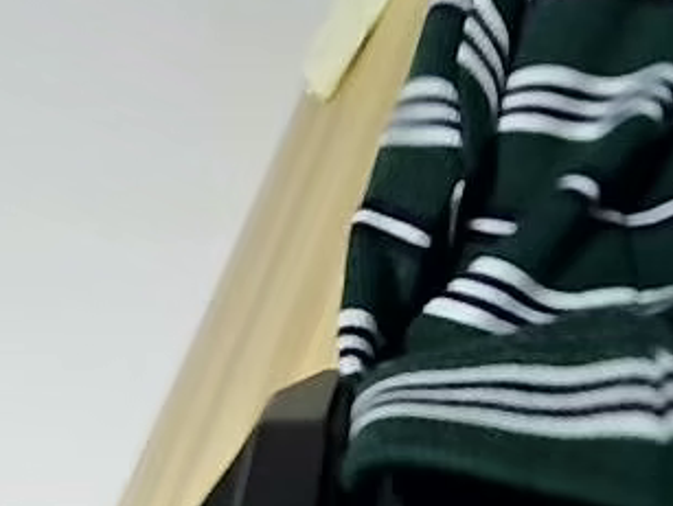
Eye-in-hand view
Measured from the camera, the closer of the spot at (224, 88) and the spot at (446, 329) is the spot at (446, 329).
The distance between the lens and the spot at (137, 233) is 65.2 cm.
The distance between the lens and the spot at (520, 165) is 10.0 cm.
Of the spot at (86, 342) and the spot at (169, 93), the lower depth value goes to the spot at (86, 342).
